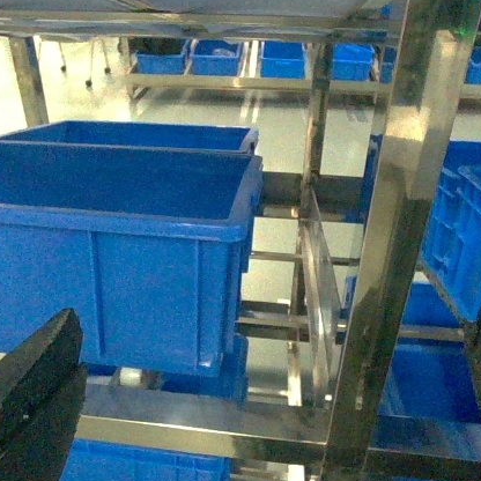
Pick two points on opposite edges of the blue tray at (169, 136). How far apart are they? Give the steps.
Real size ≈ 47.5 cm
Opposite edges: (28, 129), (257, 141)
Apparent size = sqrt((257 - 28)^2 + (141 - 129)^2) = 229 px
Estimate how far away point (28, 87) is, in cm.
105.4
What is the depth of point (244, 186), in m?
0.541
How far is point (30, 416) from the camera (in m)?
0.078
